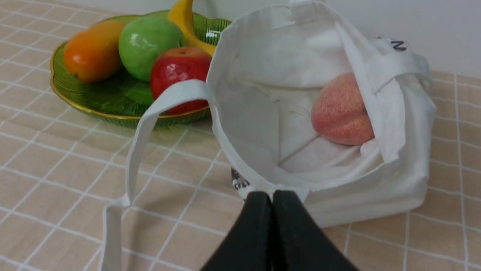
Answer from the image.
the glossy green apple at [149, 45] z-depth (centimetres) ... 48.0
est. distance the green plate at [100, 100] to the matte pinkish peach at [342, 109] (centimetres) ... 28.5
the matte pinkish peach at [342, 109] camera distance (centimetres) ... 40.2
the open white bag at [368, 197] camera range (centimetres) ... 32.3
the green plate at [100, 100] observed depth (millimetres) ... 493
